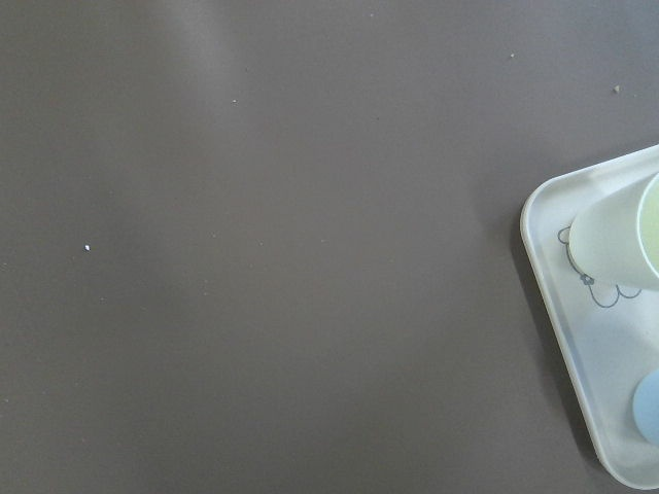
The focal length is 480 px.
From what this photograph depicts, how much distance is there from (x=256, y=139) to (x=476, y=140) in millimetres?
155

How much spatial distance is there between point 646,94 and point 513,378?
0.234 meters

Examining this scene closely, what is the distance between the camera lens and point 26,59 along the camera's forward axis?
32.1 centimetres

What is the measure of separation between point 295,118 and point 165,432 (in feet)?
0.740

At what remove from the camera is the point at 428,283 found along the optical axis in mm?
330

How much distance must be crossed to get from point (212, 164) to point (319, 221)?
3.24 inches

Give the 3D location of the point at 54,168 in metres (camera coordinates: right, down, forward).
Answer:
(-0.183, -0.054, 0.317)

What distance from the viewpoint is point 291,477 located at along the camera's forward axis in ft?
1.025

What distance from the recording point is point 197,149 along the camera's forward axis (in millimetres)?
325

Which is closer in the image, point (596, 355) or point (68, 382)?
point (68, 382)

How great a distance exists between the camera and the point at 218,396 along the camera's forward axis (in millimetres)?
313

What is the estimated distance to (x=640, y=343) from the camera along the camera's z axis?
1.107 feet

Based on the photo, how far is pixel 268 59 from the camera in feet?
1.096

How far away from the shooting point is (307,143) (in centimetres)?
33.1

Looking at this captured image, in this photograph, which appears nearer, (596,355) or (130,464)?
(130,464)

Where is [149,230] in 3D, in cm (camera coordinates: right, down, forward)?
(-12.0, -1.3, 31.8)

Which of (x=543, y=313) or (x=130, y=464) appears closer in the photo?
(x=130, y=464)

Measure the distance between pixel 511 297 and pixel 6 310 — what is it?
335 mm

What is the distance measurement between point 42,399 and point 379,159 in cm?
27.1

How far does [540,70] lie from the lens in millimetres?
350

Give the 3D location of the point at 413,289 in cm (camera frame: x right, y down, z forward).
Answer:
(5.7, 2.7, 32.9)
